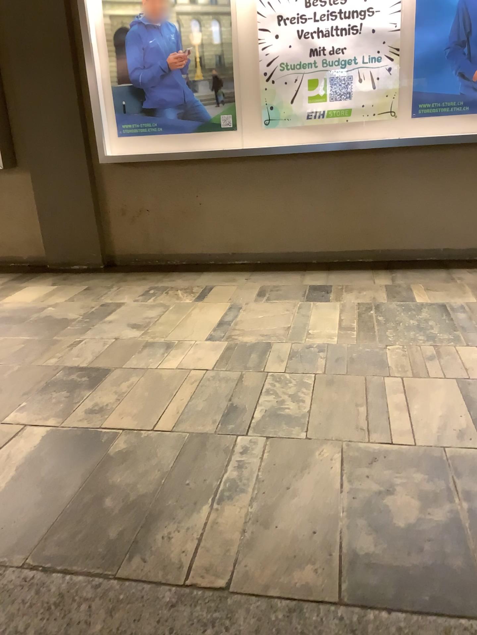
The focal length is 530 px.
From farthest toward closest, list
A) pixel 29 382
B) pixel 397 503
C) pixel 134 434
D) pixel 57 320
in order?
pixel 57 320, pixel 29 382, pixel 134 434, pixel 397 503

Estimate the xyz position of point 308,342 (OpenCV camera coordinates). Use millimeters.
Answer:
(308, 139, 2312)

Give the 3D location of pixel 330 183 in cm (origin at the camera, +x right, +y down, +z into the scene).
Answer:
(62, -84, 351)

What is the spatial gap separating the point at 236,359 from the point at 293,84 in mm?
2012

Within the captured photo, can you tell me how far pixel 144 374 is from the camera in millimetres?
2094

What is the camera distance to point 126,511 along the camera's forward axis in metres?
1.32

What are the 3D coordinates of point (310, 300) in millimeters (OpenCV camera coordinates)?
(399, -57, 2891)

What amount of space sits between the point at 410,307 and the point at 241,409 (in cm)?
128

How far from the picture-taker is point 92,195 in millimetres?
3840

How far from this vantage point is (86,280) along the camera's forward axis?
3.67m

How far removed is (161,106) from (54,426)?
2.48 metres

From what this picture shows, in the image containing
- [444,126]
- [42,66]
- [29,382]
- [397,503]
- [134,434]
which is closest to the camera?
[397,503]

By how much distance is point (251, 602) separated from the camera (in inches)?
41.3

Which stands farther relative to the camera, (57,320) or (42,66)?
(42,66)

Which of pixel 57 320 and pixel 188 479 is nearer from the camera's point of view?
pixel 188 479

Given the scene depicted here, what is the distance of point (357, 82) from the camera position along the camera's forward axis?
10.6ft

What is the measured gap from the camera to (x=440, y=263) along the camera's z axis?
3482mm

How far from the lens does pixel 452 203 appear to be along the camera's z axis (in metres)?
3.39

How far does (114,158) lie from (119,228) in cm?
50

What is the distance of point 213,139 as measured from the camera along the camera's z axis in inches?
138

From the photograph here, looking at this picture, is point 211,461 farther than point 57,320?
No

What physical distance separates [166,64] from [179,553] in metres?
3.10

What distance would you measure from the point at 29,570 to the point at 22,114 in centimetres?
338
